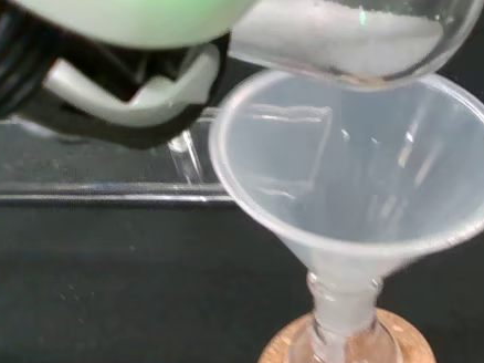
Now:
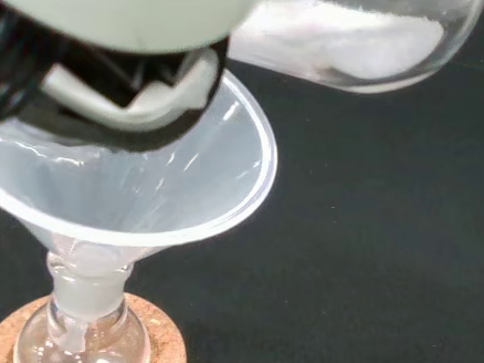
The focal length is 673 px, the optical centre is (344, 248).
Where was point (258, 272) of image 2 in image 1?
[476, 265]
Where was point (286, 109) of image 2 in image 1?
hidden
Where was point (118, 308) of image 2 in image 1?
[370, 320]
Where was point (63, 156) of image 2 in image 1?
[306, 189]
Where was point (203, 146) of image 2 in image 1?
[430, 153]
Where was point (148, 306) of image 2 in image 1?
[387, 314]
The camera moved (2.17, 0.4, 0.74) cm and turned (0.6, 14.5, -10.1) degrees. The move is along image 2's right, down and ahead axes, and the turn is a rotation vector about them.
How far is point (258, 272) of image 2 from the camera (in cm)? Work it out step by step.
In image 1: (476, 265)
Lens distortion: small
Without the rotation = (476, 265) rotated by (-0.6, -14.5, 10.1) degrees = (299, 279)
Disparity in x = 299 - 258 = 41 px
Pixels from centre = 299 - 344 = -45 px
Depth = (focal length · move right - pixels from centre · move ahead) / disparity = (673 · 2.17 - (-45) · 0.74) / 41 = (1460.41 - (-33.3)) / 41 = 1493.71 / 41 = 36.4 cm
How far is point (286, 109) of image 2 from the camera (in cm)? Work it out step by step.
In image 1: hidden, so can't triangulate
Depth ≈ 47.9 cm
